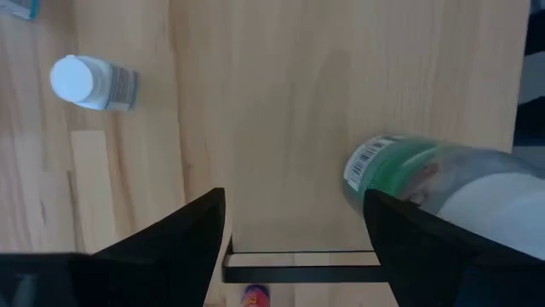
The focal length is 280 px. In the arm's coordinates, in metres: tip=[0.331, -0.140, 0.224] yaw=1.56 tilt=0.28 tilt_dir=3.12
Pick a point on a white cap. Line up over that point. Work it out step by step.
White cap: at (71, 75)
Where the gripper would land: (288, 174)
Offset right in the picture ≈ -0.193 m
Offset up in the picture ≈ 0.083 m
Picture right, in the arm's axes = (cos(yaw), sin(yaw)) = (cos(1.56), sin(1.56)) = (0.011, 1.000)
Picture up, in the arm's axes = (-sin(yaw), cos(yaw)) = (-1.000, 0.011)
Move = offset right * picture right + offset up * picture up = -0.193 * (0.011, 1.000) + 0.083 * (-1.000, 0.011) = (-0.085, -0.192) m
New position = tip + move = (0.331, -0.140) + (-0.085, -0.192) = (0.246, -0.332) m
Length of the move = sqrt((-0.085)^2 + (-0.192)^2) = 0.210 m
Already lined up (within 0.02 m)? 0.210 >= 0.02, so no
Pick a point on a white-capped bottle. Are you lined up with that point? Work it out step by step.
White-capped bottle: at (94, 83)
Where the gripper would land: (288, 174)
Offset right in the picture ≈ -0.175 m
Offset up in the picture ≈ 0.076 m
Picture right, in the arm's axes = (cos(yaw), sin(yaw)) = (cos(1.56), sin(1.56)) = (0.011, 1.000)
Picture up, in the arm's axes = (-sin(yaw), cos(yaw)) = (-1.000, 0.011)
Move = offset right * picture right + offset up * picture up = -0.175 * (0.011, 1.000) + 0.076 * (-1.000, 0.011) = (-0.078, -0.174) m
New position = tip + move = (0.331, -0.140) + (-0.078, -0.174) = (0.253, -0.314) m
Length of the move = sqrt((-0.078)^2 + (-0.174)^2) = 0.191 m
Lined up (within 0.02 m)? 0.191 >= 0.02, so no
